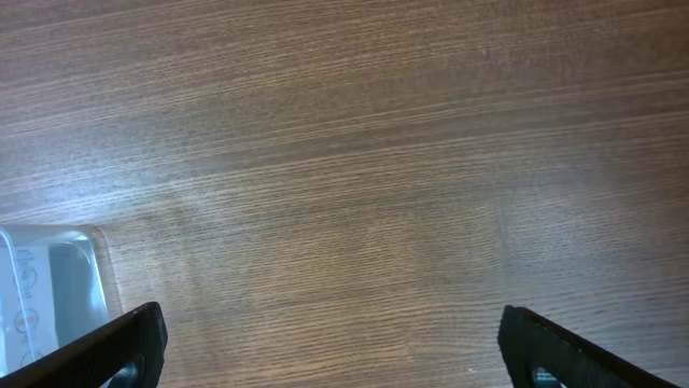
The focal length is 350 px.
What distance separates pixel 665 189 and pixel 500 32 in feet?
0.523

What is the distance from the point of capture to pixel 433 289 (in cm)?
24.3

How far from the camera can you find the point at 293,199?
24.9cm

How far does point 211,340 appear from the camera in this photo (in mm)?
245

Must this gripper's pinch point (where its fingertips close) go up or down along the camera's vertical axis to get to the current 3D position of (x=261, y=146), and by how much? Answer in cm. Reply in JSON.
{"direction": "up", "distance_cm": 6.9}

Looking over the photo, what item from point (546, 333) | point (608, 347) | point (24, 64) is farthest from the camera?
point (24, 64)

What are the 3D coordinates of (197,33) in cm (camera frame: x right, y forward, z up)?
(-10.7, 25.9, 11.8)

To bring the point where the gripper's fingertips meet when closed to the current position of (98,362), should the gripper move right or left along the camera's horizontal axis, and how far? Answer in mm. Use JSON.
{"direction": "left", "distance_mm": 48}

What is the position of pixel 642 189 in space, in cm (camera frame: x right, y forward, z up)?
(21.1, 24.2, 0.3)

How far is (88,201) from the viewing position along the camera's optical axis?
25.3 centimetres

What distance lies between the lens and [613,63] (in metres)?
0.249

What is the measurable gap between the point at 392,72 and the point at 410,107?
29 mm

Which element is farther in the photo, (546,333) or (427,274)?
(427,274)

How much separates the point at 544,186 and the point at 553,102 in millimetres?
61

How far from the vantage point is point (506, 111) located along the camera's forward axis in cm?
24.9

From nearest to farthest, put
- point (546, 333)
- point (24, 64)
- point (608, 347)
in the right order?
point (546, 333)
point (608, 347)
point (24, 64)

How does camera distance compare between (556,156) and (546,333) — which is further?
(556,156)

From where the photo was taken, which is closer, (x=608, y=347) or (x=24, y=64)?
(x=608, y=347)

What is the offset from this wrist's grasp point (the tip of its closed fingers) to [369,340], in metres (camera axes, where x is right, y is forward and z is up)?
(0.020, 0.147, -0.067)

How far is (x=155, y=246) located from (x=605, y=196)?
321 mm

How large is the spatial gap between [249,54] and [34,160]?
177 millimetres

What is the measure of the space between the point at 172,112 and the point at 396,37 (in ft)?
0.569

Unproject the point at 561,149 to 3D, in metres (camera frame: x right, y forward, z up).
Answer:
(0.156, 0.246, 0.031)

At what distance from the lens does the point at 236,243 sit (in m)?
0.249

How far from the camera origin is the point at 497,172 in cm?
24.6

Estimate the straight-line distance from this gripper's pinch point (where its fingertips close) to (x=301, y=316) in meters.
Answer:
0.161

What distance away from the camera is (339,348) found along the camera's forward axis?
242mm
